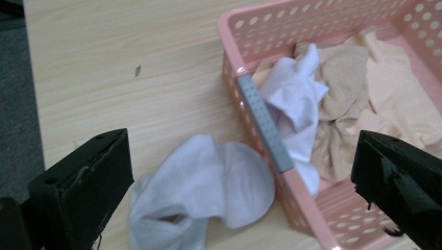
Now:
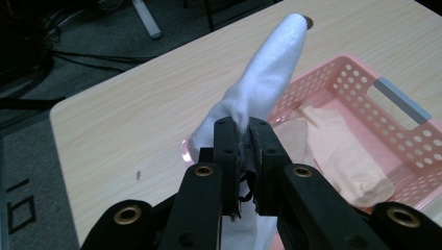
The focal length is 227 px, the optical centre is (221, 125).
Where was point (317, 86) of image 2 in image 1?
[387, 12]
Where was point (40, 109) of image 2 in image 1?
[13, 15]
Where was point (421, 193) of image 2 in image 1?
out of view
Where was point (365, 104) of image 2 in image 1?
out of view
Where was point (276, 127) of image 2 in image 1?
[329, 48]
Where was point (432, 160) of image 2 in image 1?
out of view
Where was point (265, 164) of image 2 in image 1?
on the gripper
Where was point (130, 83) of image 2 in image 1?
out of view
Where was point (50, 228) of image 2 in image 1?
[9, 151]
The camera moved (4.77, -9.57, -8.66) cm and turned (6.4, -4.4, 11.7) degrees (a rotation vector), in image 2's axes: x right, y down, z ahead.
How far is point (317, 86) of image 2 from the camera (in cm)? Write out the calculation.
Same point in image 1: (387, 12)
Lens distortion: small
Corrected for the turn = (387, 12) rotated by (-6.4, 4.4, -11.7) degrees = (380, 4)
Parallax in y = 4 − 86 = -82 px
Pixels from centre = 4 − 125 = -121 px
Depth = (focal length × move down − pixels from centre × move ahead) ÷ parallax = (227 × (-9.57) − (-121) × (-8.66)) ÷ (-82) = (-2172.39 − 1047.86) ÷ (-82) = -3220.25 ÷ (-82) = 39.3 cm
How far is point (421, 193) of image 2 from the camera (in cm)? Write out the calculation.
Same point in image 1: out of view, so can't triangulate
Depth ≈ 26.2 cm
